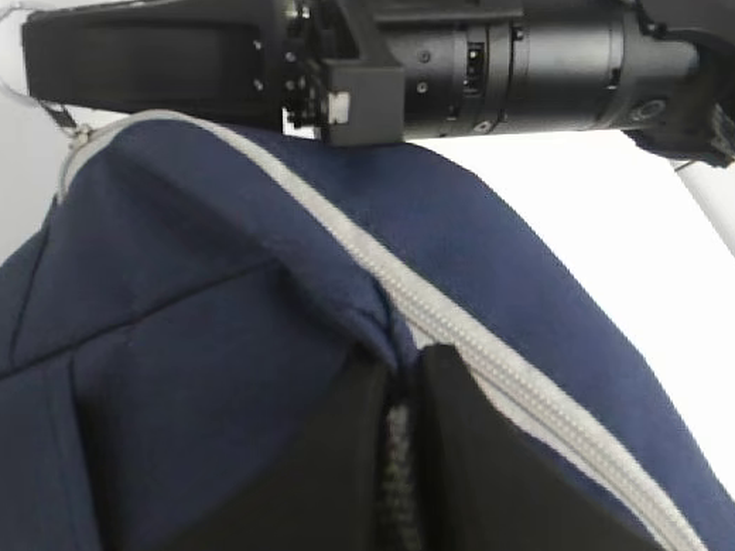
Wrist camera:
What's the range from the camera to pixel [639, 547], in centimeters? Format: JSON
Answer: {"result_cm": 6.3}
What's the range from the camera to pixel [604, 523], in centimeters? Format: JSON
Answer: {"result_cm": 6.8}
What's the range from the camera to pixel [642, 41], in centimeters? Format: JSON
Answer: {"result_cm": 20.4}
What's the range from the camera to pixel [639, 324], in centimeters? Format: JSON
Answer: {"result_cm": 54.5}
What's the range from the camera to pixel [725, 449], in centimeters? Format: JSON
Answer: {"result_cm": 54.2}
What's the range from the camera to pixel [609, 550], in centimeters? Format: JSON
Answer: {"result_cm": 6.2}
